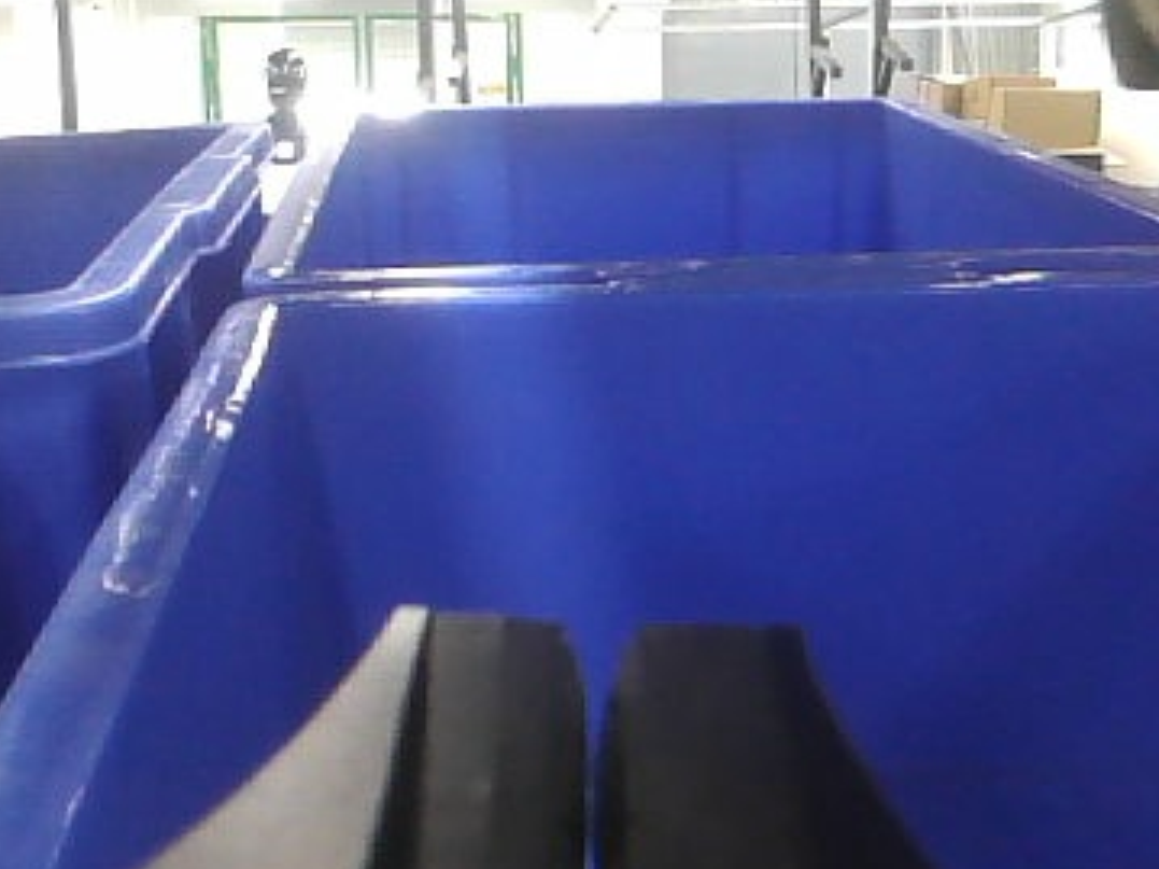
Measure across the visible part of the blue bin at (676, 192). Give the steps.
Real size ≈ 35.3 cm
Opposite edges: (286, 202), (1106, 182)
Size in the image = √((1106 − 286)² + (202 − 182)²) = 820 px
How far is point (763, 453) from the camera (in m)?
0.52
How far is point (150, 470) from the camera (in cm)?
35.7
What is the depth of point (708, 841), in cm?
8.8
